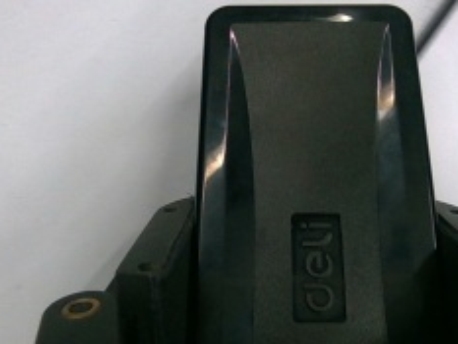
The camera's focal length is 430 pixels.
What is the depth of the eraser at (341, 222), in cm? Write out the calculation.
Actual size ≈ 4.3 cm
Opposite edges: (197, 222), (433, 222)
Apparent size = 433 − 197 = 236 px
Distance = focal length × actual size / apparent size = 430 × 4.3 / 236 = 7.8 cm
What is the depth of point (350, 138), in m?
0.08
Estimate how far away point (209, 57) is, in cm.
8.8
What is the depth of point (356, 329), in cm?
7.1
